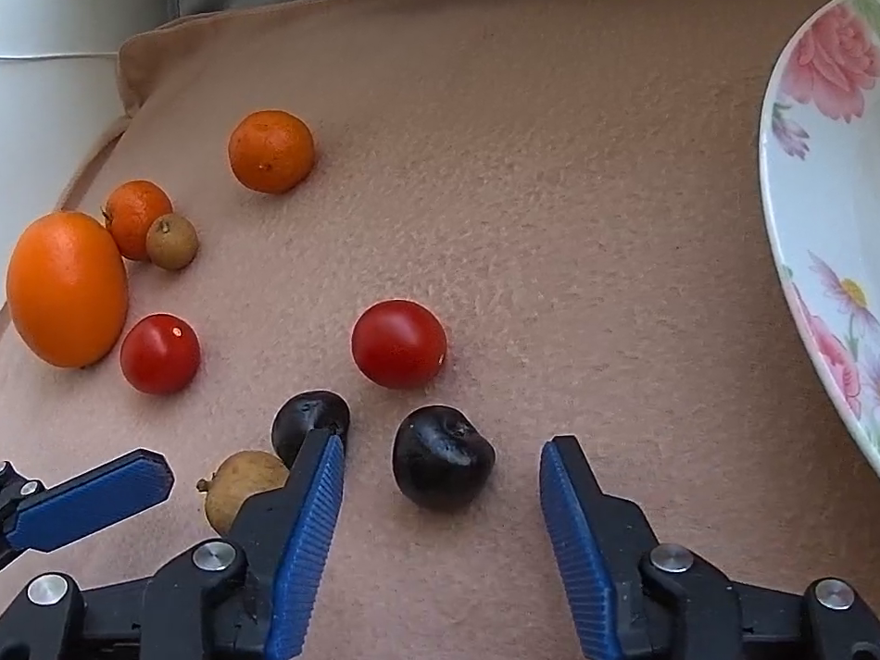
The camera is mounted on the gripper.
Input: Starting above the small brown fruit at pixel 248,473, does the gripper need to move left in the image to reach the dark glossy round fruit at pixel 439,456?
[a] no
[b] yes
Output: [a] no
Input: A laser rangefinder at the camera fires one pulse that strikes both the dark glossy round fruit at pixel 439,456 and the large orange at pixel 63,281. Does the reflection off the dark glossy round fruit at pixel 439,456 come back later?
[a] no
[b] yes
Output: [a] no
Input: If pixel rows were numbered from the bottom of the photo upward, which of the dark glossy round fruit at pixel 439,456 or the large orange at pixel 63,281 would sit on a higher-numbered row?
[a] the dark glossy round fruit
[b] the large orange
Output: [b] the large orange
Input: The arm must reach the small brown fruit at pixel 248,473, starting from the dark glossy round fruit at pixel 439,456; which direction across the image is that, right or left?
[a] left
[b] right
Output: [a] left
Input: Suppose a robot must pull the white floral plate at pixel 876,248, not push it, so it ends up further off-centre in the image. Which side of the white floral plate at pixel 876,248 should the gripper hold, right or left?
[a] right
[b] left
Output: [a] right
Input: Before grasping, the arm should get the large orange at pixel 63,281 into the image centre. Should the camera yaw right or left?
[a] right
[b] left
Output: [b] left
